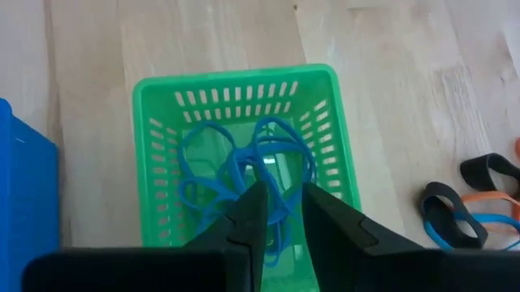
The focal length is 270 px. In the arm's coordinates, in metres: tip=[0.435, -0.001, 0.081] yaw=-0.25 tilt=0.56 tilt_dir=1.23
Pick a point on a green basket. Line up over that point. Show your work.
Green basket: pixel (154, 146)
Spot straight below the gripper: (271, 194)
Offset right in the image ≈ -0.069 m
Offset up in the image ≈ 0.026 m
Image right, in the arm's axes = (cos(yaw), sin(yaw)) = (cos(-0.25), sin(-0.25)) = (0.969, -0.247)
Image up, in the arm's axes = (-sin(yaw), cos(yaw)) = (0.247, 0.969)
Move = offset right × image right + offset up × image up = -0.069 × (0.969, -0.247) + 0.026 × (0.247, 0.969) = (-0.060, 0.042) m
New position = tip + move = (0.435, -0.001) + (-0.060, 0.042) = (0.375, 0.041) m
Distance to move = √((-0.060)² + 0.042²) = 0.073 m
Lined up already (within 0.02 m)? 0.073 ≥ 0.02, so no
